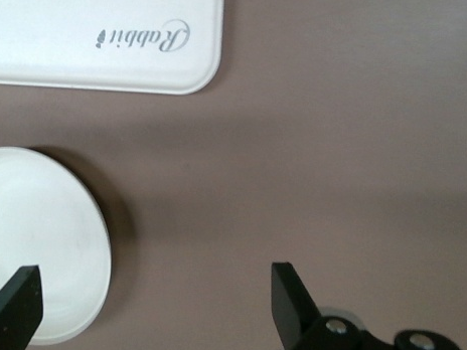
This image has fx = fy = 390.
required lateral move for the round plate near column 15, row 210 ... Left.
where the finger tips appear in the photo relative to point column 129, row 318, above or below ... Above.
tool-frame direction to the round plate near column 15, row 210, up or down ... Down.
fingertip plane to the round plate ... 224 mm.
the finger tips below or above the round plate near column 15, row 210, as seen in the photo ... Below.
